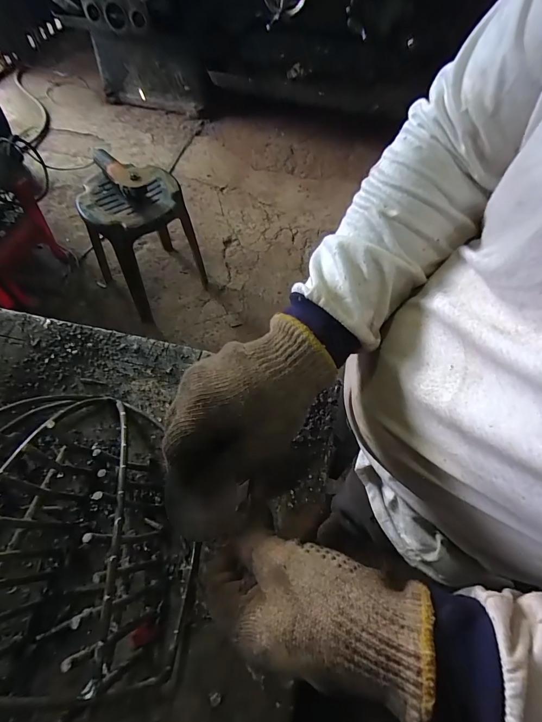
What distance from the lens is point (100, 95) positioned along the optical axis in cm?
200.1

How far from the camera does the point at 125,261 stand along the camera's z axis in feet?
3.849

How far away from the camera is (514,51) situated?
0.201 metres

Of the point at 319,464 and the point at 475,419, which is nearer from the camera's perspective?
the point at 475,419

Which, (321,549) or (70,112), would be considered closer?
(321,549)

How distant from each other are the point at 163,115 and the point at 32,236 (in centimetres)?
107.8

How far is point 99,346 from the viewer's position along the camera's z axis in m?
0.362

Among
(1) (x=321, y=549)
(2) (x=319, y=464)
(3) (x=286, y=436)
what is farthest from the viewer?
(2) (x=319, y=464)

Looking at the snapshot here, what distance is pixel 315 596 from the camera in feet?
0.642

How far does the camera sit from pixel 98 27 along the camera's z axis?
63.43 inches

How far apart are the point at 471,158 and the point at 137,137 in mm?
2093

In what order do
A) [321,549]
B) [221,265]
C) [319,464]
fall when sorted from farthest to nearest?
[221,265] > [319,464] > [321,549]

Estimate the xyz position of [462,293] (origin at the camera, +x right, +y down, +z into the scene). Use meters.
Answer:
(0.132, -0.047, 0.246)

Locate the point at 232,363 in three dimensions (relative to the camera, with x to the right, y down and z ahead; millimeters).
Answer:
(-27, 2, 249)

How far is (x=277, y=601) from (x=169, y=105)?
2.401 metres

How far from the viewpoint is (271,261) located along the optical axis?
1601mm

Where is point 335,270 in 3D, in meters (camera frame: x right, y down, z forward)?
(0.048, -0.068, 0.268)

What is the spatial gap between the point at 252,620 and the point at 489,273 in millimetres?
250

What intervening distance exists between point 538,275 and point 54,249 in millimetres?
1700

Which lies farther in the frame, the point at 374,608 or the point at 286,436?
the point at 286,436

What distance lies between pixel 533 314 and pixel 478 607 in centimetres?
17.0

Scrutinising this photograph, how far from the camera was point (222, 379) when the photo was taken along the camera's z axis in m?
0.241

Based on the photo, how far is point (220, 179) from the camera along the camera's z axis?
1.807m
